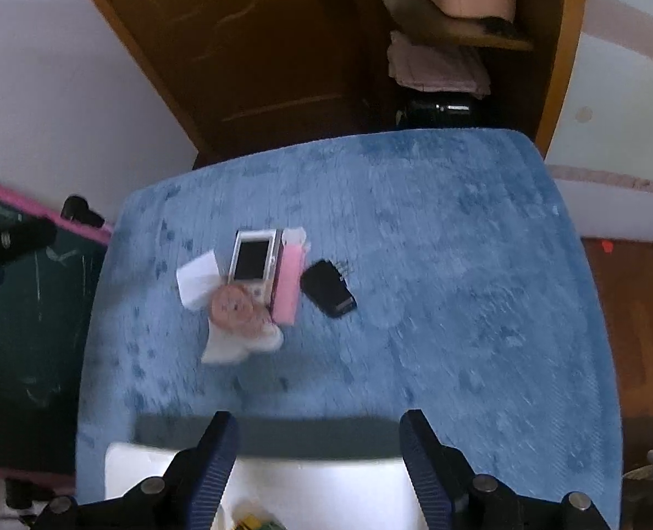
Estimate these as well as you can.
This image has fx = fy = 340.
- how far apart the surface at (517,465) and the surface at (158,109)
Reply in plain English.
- Best guess: 60.9 in.
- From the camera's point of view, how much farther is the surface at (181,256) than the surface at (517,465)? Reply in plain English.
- My estimate is 7.7 in.
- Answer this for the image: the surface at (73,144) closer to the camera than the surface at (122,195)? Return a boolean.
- true
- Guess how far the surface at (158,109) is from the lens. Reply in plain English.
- I'd say 46.9 in.
